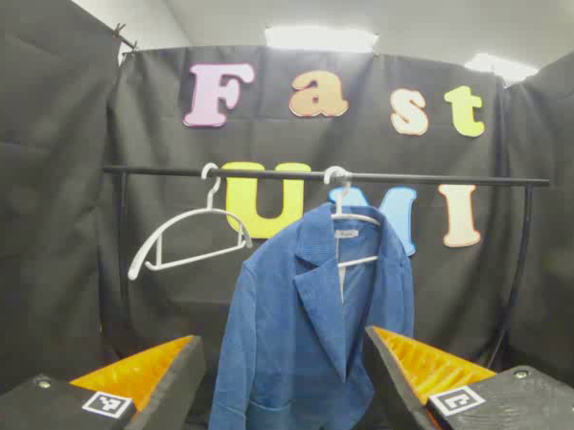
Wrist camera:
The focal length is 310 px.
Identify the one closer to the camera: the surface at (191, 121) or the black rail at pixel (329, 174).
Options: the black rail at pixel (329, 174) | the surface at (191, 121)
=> the black rail at pixel (329, 174)
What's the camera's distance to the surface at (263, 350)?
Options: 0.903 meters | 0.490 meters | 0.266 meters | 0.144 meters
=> 0.490 meters
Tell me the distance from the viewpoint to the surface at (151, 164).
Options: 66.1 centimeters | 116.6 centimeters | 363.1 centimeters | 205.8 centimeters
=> 116.6 centimeters
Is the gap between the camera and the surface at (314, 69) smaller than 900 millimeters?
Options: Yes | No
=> No
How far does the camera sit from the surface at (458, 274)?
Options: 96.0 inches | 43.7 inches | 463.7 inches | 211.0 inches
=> 43.7 inches
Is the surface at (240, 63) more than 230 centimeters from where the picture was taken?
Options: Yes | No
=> No
